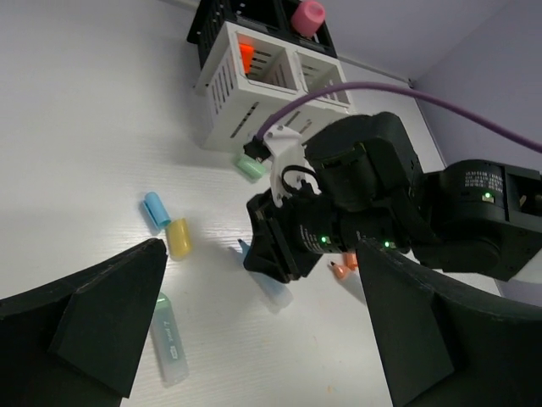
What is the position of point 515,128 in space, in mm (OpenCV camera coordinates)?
(550, -181, 746)

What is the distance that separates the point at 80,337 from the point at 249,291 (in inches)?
13.26

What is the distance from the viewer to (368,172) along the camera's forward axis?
9.36 inches

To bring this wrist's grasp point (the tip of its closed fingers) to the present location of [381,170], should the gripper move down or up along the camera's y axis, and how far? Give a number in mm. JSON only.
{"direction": "up", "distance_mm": 43}

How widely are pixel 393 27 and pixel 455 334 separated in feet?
2.817

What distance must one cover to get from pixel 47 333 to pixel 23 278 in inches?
11.67

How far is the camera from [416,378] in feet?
0.297

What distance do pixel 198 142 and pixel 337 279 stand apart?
28.4 cm

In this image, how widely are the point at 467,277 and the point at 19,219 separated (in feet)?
2.436

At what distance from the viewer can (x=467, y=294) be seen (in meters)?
0.081

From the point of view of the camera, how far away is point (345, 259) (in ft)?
1.697

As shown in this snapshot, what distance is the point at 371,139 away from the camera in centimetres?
22.5

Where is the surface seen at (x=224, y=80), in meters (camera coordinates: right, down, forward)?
(-0.062, -0.162, 0.419)

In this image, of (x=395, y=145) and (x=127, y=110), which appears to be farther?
(x=127, y=110)

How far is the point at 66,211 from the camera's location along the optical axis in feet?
1.138

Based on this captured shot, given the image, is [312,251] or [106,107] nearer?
[312,251]

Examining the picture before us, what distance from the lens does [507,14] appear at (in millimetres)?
763

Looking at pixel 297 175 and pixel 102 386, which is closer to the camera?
pixel 102 386

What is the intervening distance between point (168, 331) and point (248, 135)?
26.5 cm

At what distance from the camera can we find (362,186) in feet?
0.801

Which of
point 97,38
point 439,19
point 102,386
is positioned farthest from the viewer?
point 439,19

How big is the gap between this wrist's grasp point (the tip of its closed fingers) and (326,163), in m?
0.112

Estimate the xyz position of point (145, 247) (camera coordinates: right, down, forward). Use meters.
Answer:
(-0.051, 0.015, 0.130)

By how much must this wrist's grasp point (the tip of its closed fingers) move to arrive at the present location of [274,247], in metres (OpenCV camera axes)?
(0.007, 0.024, 0.192)

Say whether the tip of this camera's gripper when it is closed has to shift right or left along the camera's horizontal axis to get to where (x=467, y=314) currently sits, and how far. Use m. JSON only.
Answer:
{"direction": "right", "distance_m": 0.045}

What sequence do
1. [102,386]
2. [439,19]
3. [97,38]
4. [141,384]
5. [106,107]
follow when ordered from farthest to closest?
[439,19], [97,38], [106,107], [141,384], [102,386]

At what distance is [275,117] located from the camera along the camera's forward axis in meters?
0.313
